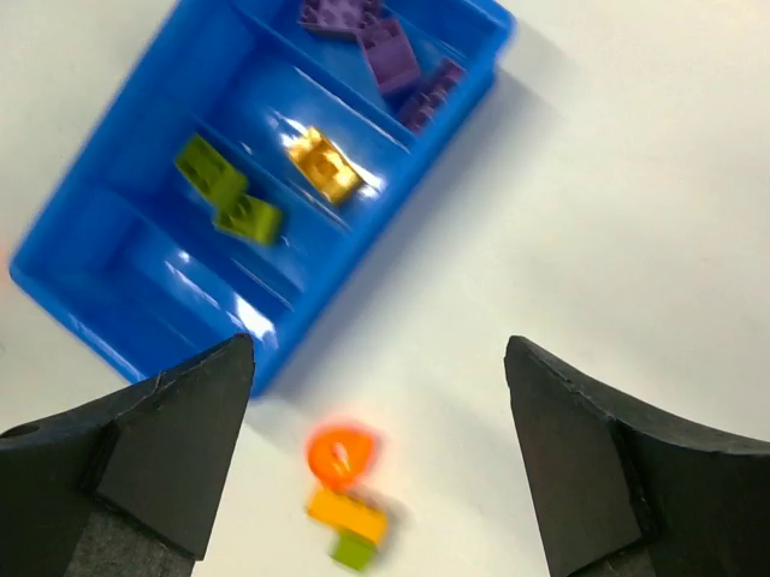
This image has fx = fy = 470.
If every pixel's x is replaced by the image width minus x, which side of the round orange lego at pixel [341, 451] does the lime green brick at pixel [205, 167] land on, right or left?
Answer:
right
If y increases upward from the bottom of the image, is the y of the lime-green brick at pixel [354, 552] minus the y of the purple lego at pixel [386, 47] positive or negative?
Answer:
negative
Does nudging the lime-green brick at pixel [354, 552] on its left side, as the camera sees it, move it farther or closer, relative to the lime green brick at pixel [205, 167]?
Answer:
farther
A scan reads the image's pixels row by row starting from the bottom. Which does it reach first, the purple lego at pixel [386, 47] or the lime-green brick at pixel [354, 552]?
Answer:
the lime-green brick
